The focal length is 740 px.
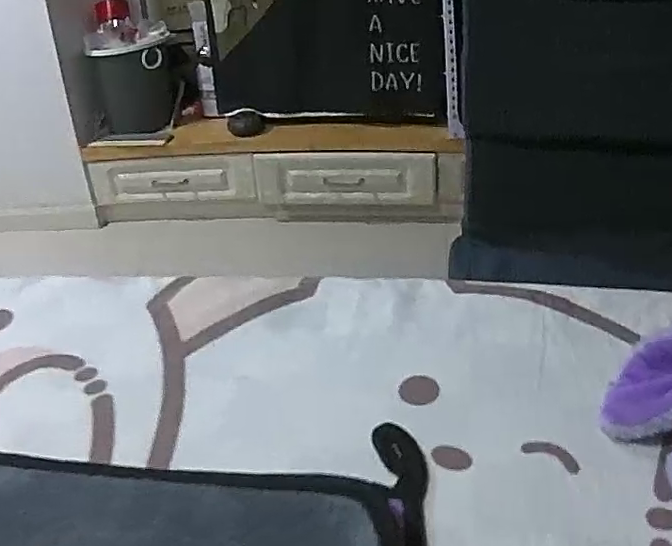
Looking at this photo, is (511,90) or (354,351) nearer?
(354,351)

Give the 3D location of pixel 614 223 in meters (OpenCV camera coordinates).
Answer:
(0.401, -0.081, 1.024)

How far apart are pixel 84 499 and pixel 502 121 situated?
79.6 cm

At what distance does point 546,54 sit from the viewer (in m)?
0.897

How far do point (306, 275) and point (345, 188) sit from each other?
0.952 ft

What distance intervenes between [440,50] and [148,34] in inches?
31.16

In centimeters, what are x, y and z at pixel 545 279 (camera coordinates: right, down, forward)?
(28.3, 0.3, 98.4)

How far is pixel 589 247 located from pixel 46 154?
159.6cm

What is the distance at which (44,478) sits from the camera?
0.974 feet

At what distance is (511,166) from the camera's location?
0.993m

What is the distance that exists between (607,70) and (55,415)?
2.672ft

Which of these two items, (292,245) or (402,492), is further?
(292,245)

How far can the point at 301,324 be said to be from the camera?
394mm

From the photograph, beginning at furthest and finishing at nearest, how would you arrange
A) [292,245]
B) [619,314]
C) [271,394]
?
[292,245], [619,314], [271,394]

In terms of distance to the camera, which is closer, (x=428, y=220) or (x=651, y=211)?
(x=651, y=211)

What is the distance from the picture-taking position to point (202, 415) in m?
0.339

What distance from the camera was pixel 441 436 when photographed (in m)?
0.318

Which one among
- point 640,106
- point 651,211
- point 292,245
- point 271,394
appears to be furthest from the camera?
point 292,245

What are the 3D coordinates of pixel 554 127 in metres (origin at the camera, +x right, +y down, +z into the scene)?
(0.289, -0.199, 0.952)

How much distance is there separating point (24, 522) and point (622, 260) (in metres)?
0.917

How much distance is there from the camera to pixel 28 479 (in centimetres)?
29.7

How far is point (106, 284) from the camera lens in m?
0.443

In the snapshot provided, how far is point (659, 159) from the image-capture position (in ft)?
3.164
